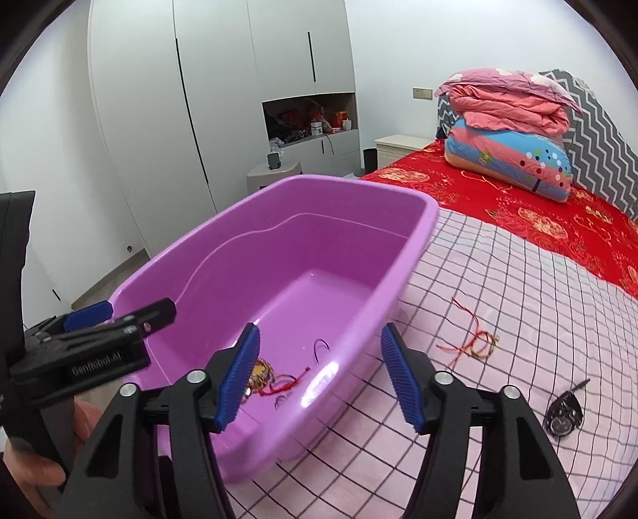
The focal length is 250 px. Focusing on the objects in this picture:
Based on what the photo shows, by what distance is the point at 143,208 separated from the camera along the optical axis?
1.099 m

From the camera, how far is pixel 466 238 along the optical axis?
0.517 m

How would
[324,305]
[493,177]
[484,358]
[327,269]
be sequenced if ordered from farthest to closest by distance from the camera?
[493,177] → [327,269] → [324,305] → [484,358]

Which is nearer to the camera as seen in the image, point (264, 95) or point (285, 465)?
point (285, 465)

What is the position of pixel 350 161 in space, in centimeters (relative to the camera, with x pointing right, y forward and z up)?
(28.9, 220.2, 107.2)

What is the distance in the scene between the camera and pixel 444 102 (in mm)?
1272

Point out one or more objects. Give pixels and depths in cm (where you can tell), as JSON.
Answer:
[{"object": "red string bracelet", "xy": [475, 339]}, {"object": "black wristwatch", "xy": [564, 413]}, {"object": "purple plastic tub", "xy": [415, 240], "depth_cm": 21.0}, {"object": "pink checked sheet", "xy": [498, 279], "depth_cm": 40.4}]

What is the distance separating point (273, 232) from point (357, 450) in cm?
33.8

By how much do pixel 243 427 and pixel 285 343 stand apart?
0.144m

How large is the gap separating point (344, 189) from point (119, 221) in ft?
6.371

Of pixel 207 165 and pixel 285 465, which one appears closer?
pixel 285 465

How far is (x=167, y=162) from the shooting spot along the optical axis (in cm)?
109.2

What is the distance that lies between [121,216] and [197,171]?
84.0 cm

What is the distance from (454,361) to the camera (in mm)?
299

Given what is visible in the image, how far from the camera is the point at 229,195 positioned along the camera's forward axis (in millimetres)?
1485

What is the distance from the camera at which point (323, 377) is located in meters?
0.125

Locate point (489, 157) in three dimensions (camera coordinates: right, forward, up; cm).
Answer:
(71.3, 76.6, 48.2)

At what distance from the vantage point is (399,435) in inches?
9.28
